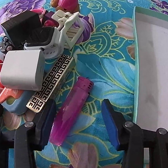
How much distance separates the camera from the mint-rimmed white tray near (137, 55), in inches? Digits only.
4.7

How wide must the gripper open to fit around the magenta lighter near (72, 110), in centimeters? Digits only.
2.0

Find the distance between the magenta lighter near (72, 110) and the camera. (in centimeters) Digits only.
11.7

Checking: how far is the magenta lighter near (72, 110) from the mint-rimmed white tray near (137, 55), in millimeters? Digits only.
94

